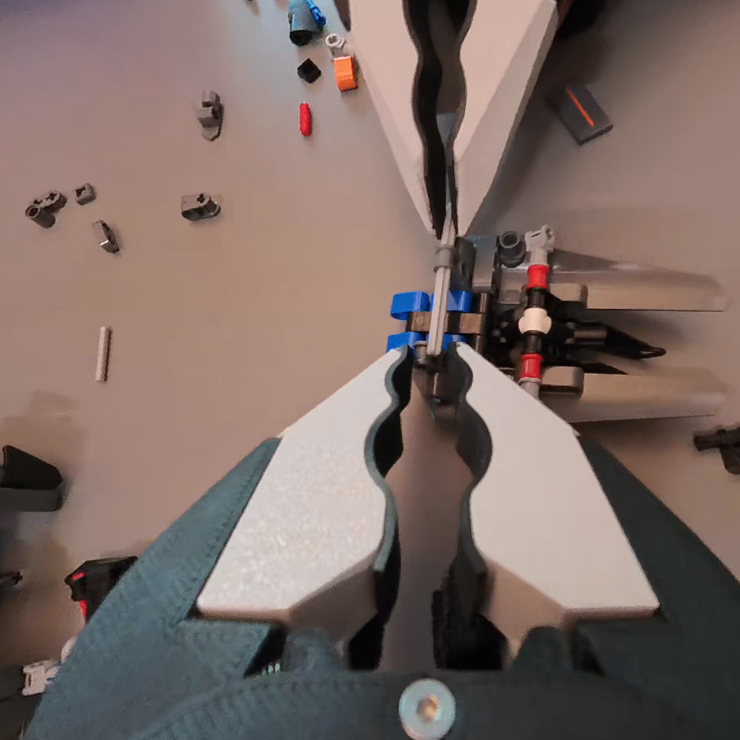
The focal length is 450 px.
Along the camera's viewing axis, point [362, 319] is 0.188 metres out.
Point [194, 485] and point [362, 319] are 0.091 metres apart.
The distance of point [661, 332] from point [224, 250] is about 0.184 metres.
The camera depth at point [194, 485] is 0.183 metres.
Looking through the camera, point [661, 332] is about 0.157 metres away.
